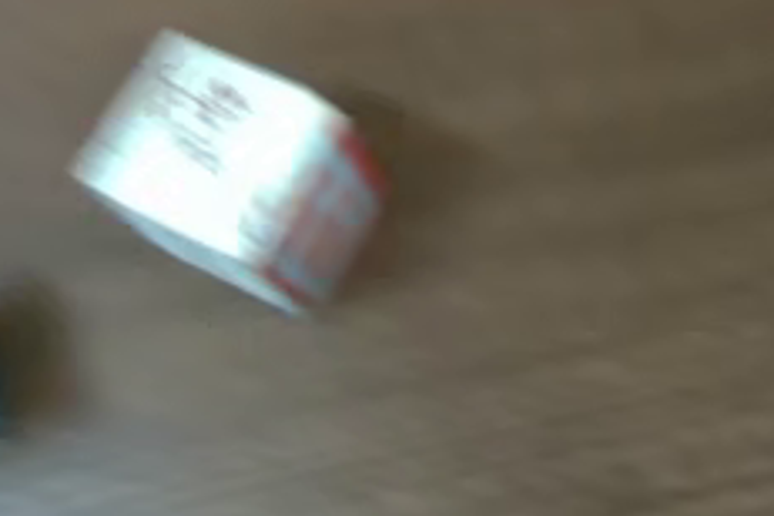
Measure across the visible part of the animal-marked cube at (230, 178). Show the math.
Real size ≈ 3.3 cm
Edge pixels: (191, 258), (281, 78)
Apparent size = √((281 - 191)² + (258 - 78)²) = 201 px
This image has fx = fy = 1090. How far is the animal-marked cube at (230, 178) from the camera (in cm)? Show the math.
Depth = focal length × real size / apparent size = 1090 × 3.3 / 201 = 17.9 cm
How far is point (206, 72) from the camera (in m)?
0.184
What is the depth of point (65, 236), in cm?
20.9
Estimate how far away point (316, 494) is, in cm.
18.5
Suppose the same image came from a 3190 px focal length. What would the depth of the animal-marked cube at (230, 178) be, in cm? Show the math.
Depth = focal length × real size / apparent size = 3190 × 3.3 / 201 = 52.4 cm
